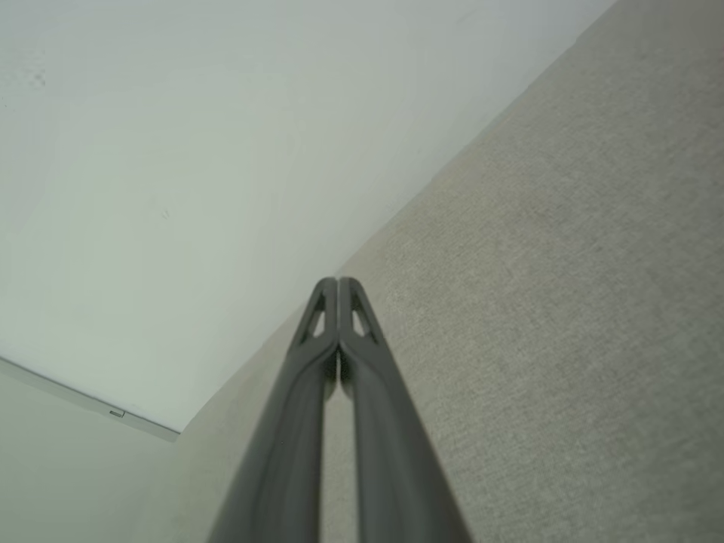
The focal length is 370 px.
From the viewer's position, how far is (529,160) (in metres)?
0.299

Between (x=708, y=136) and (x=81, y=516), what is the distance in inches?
48.91

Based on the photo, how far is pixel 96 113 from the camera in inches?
21.57

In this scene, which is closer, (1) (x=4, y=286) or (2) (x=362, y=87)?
(2) (x=362, y=87)

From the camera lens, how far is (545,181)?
26.9cm

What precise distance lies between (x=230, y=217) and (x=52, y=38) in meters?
0.367

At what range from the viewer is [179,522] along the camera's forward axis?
436 millimetres

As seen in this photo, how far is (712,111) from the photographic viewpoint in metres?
0.201

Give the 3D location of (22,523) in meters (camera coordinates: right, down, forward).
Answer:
(-0.772, 0.577, 0.748)

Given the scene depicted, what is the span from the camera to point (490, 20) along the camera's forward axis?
503 mm

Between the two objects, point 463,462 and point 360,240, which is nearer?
point 463,462

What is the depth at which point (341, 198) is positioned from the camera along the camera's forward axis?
0.638 meters

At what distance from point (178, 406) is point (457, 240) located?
0.963 metres

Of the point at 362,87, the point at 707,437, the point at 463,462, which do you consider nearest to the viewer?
the point at 707,437

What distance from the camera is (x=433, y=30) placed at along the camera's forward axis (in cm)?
50.7

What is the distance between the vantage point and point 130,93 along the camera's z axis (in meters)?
0.533

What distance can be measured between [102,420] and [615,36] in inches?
50.62

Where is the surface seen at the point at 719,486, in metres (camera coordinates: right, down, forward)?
(0.122, 0.073, 0.127)

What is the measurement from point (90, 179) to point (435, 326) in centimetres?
66.2

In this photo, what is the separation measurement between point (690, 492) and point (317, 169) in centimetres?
57.0

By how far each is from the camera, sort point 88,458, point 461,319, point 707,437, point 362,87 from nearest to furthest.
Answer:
point 707,437 < point 461,319 < point 362,87 < point 88,458

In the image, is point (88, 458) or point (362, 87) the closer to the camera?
point (362, 87)

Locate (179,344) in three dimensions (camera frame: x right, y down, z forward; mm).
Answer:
(-426, 170, 834)
